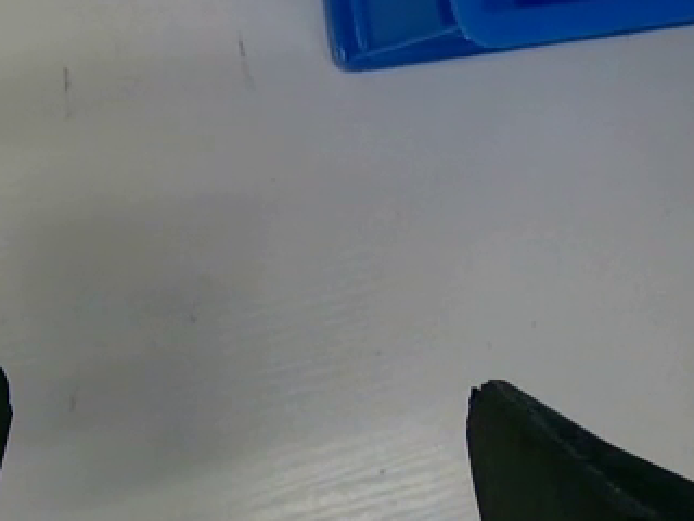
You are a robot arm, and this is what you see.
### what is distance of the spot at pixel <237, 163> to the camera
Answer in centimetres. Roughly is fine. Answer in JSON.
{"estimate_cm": 30}

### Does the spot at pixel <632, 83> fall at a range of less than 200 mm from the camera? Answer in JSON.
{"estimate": false}

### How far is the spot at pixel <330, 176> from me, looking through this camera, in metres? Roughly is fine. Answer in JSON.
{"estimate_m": 0.32}

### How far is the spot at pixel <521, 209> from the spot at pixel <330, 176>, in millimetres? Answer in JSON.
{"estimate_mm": 92}

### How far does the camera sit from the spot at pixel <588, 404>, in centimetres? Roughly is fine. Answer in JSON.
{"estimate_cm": 39}

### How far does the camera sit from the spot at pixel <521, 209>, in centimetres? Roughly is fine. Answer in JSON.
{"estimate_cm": 37}

